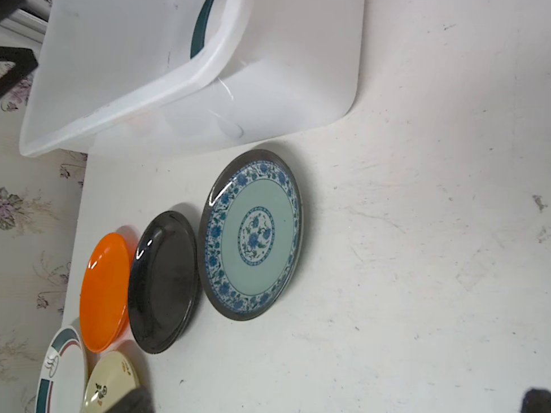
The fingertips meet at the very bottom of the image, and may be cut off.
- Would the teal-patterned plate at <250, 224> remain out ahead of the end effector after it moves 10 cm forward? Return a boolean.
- True
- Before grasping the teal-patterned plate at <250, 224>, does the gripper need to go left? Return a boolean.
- True
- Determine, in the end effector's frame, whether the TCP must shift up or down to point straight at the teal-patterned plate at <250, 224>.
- Down
